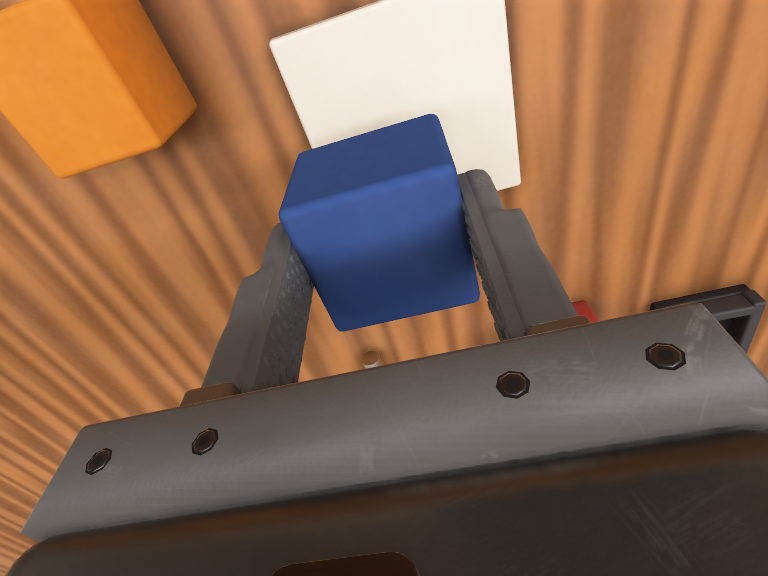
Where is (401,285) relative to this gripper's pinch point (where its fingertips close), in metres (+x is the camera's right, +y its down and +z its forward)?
(0.007, 0.024, -0.005)

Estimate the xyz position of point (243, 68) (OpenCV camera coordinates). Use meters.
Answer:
(-0.065, -0.101, 0.195)

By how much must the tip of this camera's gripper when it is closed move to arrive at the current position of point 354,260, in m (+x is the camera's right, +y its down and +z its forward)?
(-0.009, 0.015, -0.012)

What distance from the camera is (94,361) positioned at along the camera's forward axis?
1.063ft

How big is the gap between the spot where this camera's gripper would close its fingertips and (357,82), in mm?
80

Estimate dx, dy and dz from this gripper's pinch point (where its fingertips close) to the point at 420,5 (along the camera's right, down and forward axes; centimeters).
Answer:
(1.6, -9.1, 2.1)

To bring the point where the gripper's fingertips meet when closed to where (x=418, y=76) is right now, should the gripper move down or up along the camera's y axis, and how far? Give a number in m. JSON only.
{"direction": "up", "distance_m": 0.071}

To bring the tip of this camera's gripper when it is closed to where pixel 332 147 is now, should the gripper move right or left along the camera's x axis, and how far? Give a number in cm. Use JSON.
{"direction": "left", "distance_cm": 1.8}

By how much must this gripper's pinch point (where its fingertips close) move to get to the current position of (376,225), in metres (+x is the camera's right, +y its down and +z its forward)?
(-0.002, 0.005, -0.021)

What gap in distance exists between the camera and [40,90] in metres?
0.153

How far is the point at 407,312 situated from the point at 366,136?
66 millimetres

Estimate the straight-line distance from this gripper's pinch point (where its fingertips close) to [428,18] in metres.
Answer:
0.093

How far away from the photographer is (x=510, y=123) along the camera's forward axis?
0.674ft

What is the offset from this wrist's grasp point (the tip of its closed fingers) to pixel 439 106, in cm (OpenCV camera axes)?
(2.7, -6.1, 4.7)

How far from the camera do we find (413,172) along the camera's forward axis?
0.404 feet

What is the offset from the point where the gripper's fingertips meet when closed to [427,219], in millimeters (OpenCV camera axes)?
(14, 3, -22)

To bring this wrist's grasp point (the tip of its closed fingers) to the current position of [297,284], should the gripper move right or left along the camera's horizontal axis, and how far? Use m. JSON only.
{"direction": "left", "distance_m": 0.027}

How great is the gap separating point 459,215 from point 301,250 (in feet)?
0.169

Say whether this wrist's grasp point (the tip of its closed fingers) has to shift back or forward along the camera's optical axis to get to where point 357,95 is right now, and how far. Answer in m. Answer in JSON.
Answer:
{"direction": "forward", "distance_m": 0.043}
